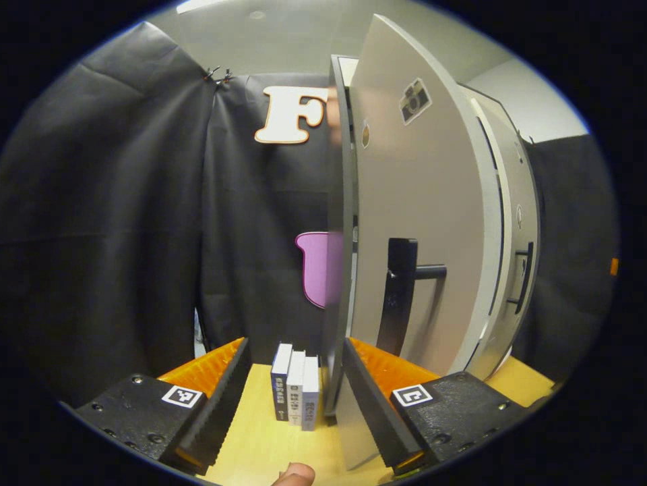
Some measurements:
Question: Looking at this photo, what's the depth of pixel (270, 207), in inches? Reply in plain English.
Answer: The depth of pixel (270, 207) is 26.3 inches.

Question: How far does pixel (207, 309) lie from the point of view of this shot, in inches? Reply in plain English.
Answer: The distance from the camera to pixel (207, 309) is 23.3 inches.

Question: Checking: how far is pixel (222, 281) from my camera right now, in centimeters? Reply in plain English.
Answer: Pixel (222, 281) sits 61.8 centimeters from the camera.

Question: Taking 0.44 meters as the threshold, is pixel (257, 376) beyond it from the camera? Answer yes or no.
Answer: yes

